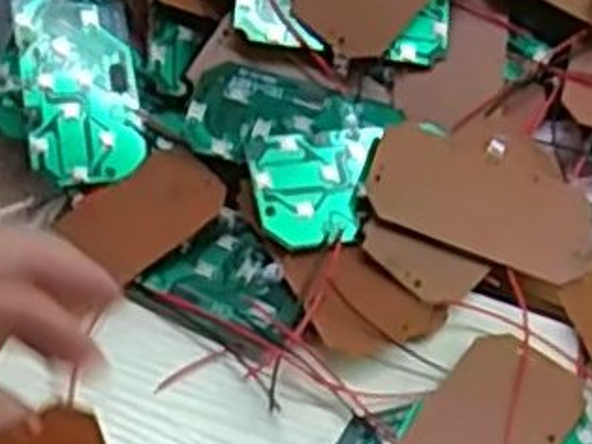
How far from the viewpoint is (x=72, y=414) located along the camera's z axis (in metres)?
0.26

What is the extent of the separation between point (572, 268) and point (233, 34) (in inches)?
5.48

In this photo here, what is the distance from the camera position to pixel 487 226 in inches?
13.68

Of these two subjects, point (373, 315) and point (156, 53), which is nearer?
point (373, 315)

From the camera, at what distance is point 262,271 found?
1.119 feet

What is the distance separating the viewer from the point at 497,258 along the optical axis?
1.125ft

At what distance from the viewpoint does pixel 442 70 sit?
1.244 ft

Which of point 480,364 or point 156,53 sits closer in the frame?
point 480,364

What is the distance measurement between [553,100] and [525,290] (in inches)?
3.00

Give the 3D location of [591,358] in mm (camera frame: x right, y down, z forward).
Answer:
(89, 41, 325)

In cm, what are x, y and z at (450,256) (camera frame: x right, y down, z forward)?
(4.8, 1.1, 34.2)

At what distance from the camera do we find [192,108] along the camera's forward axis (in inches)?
14.31

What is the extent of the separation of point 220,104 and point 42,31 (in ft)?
0.22

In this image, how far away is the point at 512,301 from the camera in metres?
0.34

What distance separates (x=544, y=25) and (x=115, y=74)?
0.494 feet

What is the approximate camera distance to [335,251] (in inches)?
13.29

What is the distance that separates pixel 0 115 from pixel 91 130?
0.101 feet

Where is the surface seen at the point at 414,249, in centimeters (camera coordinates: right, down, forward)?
(3.7, 0.9, 34.1)

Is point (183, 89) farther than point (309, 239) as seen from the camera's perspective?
Yes

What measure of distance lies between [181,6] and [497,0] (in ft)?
0.36

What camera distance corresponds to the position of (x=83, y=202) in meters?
0.36
